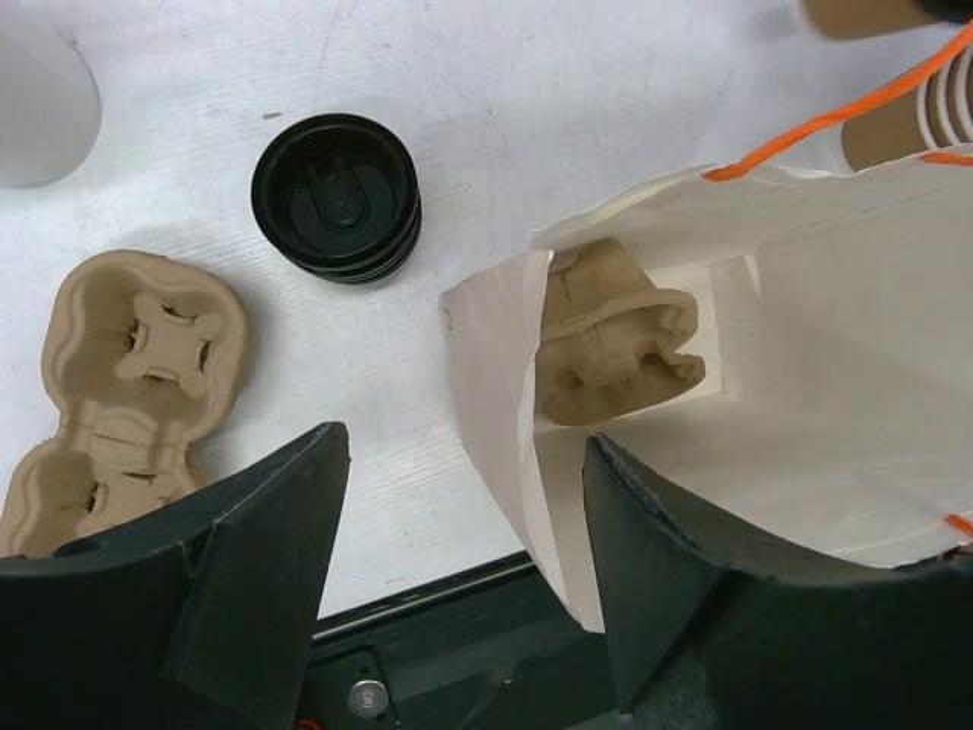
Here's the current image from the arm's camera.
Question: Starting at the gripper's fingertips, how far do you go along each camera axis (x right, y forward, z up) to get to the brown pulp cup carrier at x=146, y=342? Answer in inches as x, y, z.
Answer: (-8.3, 9.0, 1.4)

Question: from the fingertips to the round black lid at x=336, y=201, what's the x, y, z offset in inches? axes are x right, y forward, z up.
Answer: (-3.1, 7.4, 4.5)

